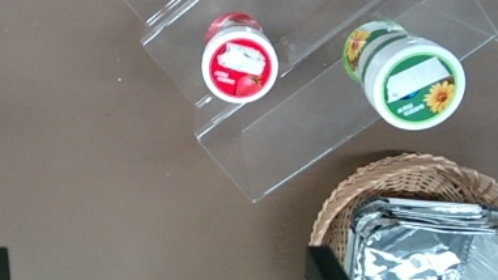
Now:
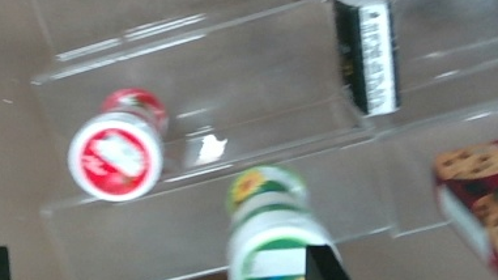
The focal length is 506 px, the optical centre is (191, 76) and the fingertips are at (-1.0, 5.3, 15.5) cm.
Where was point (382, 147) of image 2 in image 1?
out of view
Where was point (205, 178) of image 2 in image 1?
[317, 55]
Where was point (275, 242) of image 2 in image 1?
[401, 64]
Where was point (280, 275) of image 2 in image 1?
[416, 89]
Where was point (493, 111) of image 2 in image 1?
out of view
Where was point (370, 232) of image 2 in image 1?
[477, 47]
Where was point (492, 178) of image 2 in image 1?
out of view
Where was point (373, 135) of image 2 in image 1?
out of view
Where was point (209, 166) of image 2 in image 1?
[316, 44]
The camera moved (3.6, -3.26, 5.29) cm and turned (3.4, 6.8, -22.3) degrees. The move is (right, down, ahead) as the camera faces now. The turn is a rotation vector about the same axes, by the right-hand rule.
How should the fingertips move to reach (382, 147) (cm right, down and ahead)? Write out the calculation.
Match in image 1: out of view, so can't triangulate
Estimated depth: about 33.2 cm
Right of the camera = (x - centre x) * depth / focal length = (382 - 191) * 33.2 / 506 = 12.5 cm
Down from the camera = (y - centre y) * depth / focal length = (147 - 76) * 33.2 / 506 = 4.7 cm
From the fingertips = (right, down, depth) - fingertips = (12.5, 4.7, 33.2) - (-1.0, 5.3, 15.5) = (13.5, -0.6, 17.7) cm
Is that point where the fingertips would close? no
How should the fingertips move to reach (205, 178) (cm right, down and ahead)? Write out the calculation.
Match in image 1: (317, 55)
Lens distortion: small
Without the rotation = (317, 55) rotated by (-3.4, -6.8, 22.3) degrees = (249, 121)
Shift in y = 121 - 178 = -57 px
Pixels from centre = 121 - 76 = 45 px
Depth = (focal length * move down - pixels from centre * move ahead) / shift = (506 * (-3.26) - 45 * 5.29) / (-57) = (-1649.56 - 238.05) / (-57) = -1887.61 / (-57) = 33.1 cm
Right of the camera = (x - centre x) * depth / focal length = (205 - 191) * 33.1 / 506 = 0.9 cm
Down from the camera = (y - centre y) * depth / focal length = (178 - 76) * 33.1 / 506 = 6.7 cm
From the fingertips = (right, down, depth) - fingertips = (0.9, 6.7, 33.1) - (-1.0, 5.3, 15.5) = (1.9, 1.4, 17.6) cm
Is that point where the fingertips would close? no
